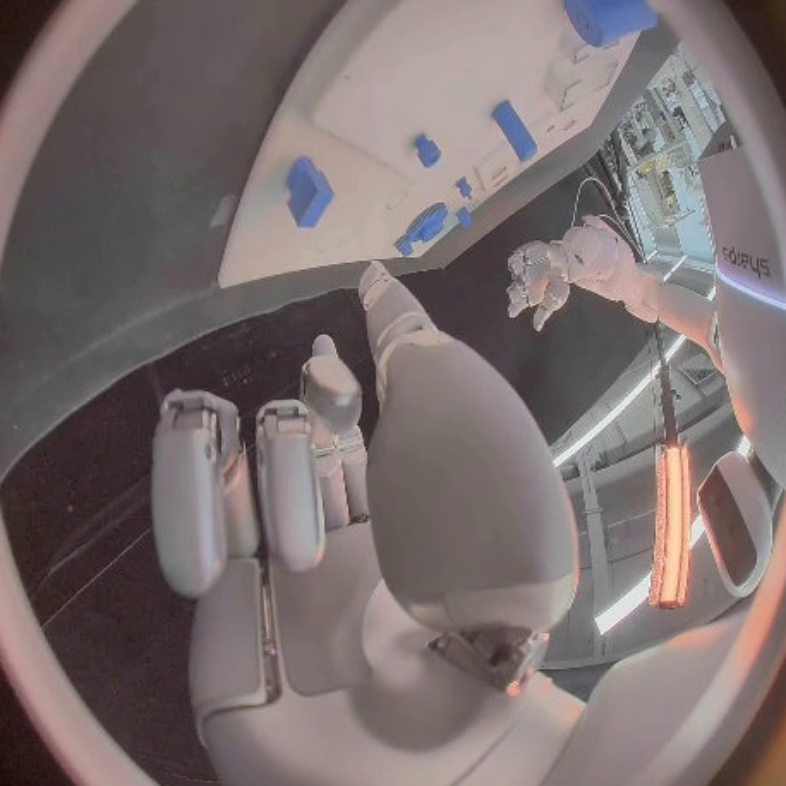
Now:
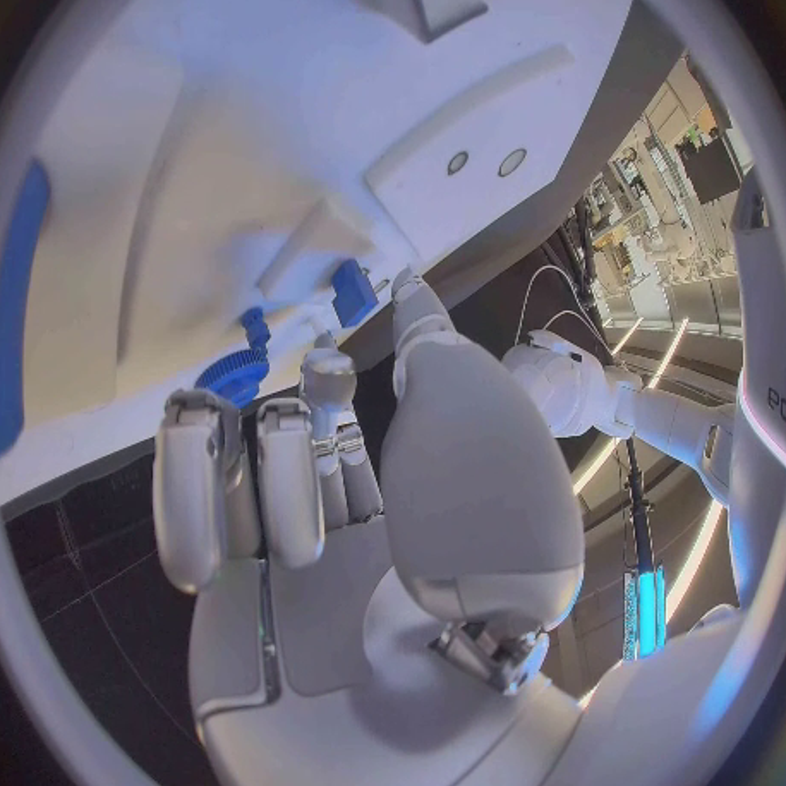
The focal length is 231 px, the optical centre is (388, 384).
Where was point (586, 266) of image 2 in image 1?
[621, 185]
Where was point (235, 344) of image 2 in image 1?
[444, 196]
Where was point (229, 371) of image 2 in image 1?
[439, 210]
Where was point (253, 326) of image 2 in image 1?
[465, 185]
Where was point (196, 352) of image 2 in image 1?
[436, 193]
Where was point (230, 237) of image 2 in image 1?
[487, 144]
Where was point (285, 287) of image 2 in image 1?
[485, 169]
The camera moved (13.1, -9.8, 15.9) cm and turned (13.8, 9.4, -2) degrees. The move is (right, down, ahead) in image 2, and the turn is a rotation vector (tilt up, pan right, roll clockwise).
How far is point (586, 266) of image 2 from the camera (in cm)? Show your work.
Same point in image 1: (621, 185)
Lens distortion: too large to triangulate
Depth by eye ≈ 48.5 cm
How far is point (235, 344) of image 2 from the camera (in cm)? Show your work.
Same point in image 1: (444, 196)
Lens distortion: too large to triangulate
Depth by eye ≈ 13.3 cm
